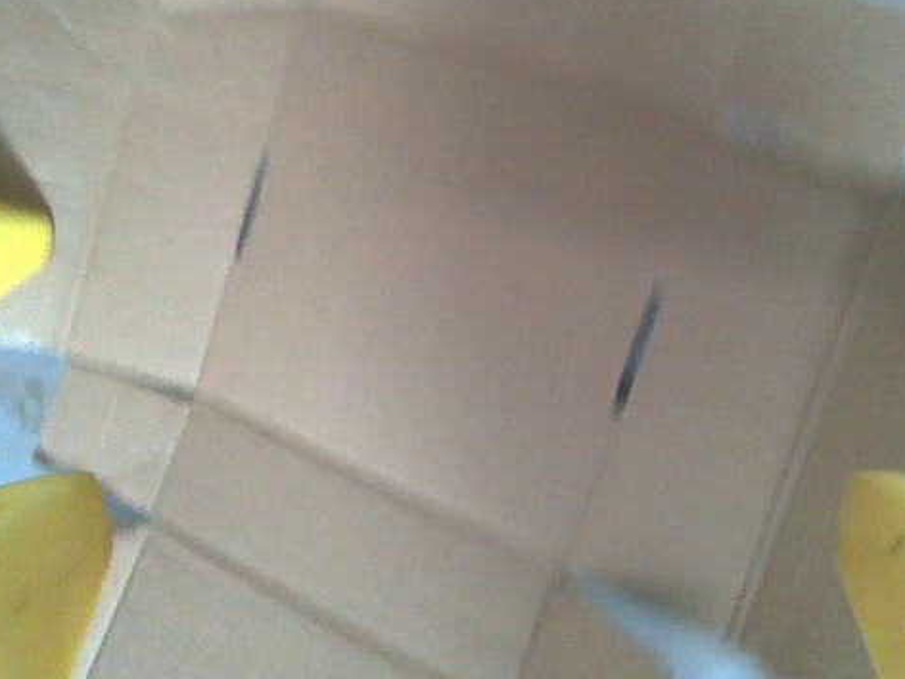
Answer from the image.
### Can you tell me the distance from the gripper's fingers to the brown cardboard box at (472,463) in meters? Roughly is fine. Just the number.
0.17

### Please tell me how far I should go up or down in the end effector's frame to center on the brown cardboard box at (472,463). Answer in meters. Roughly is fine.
0.11 down

